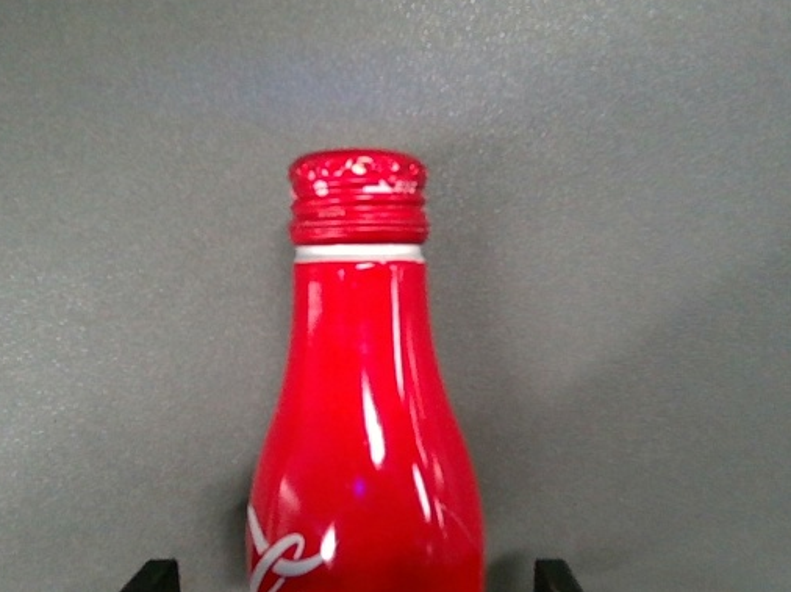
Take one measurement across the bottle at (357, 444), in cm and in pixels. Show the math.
Actual size ≈ 4.4 cm
Edge pixels: (264, 444), (463, 444)
Size in pixels = 463 − 264 = 199 px
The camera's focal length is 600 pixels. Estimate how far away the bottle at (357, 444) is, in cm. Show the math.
Distance = focal length × actual size ÷ size in pixels = 600 × 4.4 ÷ 199 = 13.3 cm
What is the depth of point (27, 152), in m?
0.144
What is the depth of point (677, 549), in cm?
16.2
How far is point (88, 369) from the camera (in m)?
0.151
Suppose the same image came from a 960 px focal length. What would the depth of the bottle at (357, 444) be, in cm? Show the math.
Distance = focal length × actual size ÷ size in pixels = 960 × 4.4 ÷ 199 = 21.2 cm
